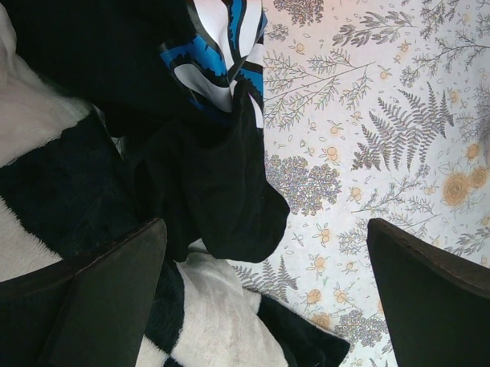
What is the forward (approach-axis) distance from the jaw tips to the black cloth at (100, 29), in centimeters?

14.1 centimeters along the approach axis.

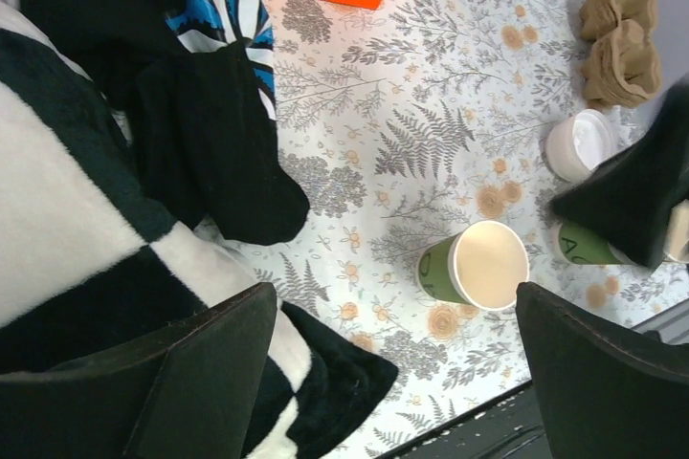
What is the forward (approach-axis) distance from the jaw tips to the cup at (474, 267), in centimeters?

16.8 centimeters along the approach axis.

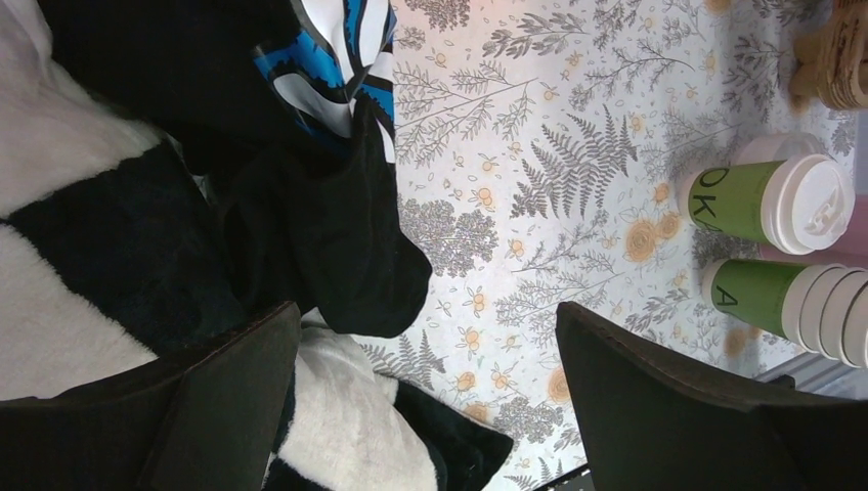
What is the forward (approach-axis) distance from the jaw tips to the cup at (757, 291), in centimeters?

17.5 centimeters along the approach axis.

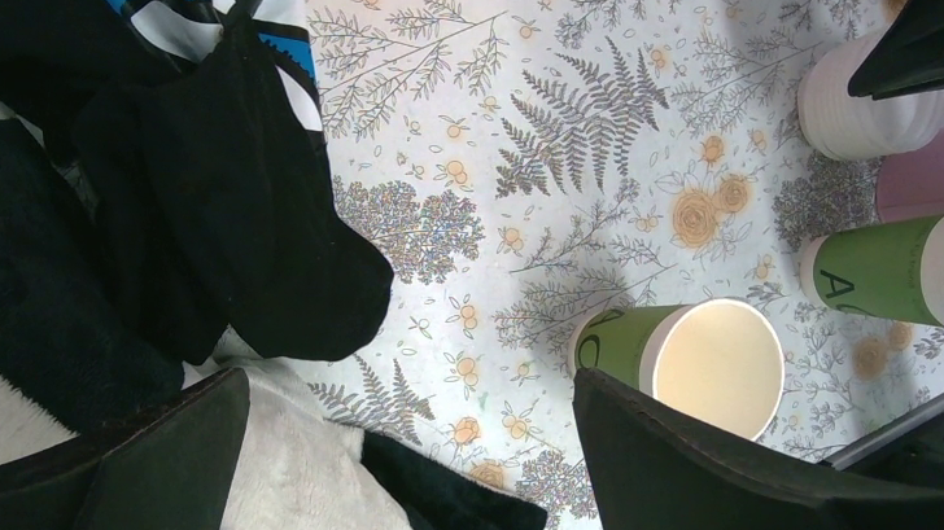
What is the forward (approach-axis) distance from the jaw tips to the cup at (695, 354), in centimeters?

11.0 centimeters along the approach axis.

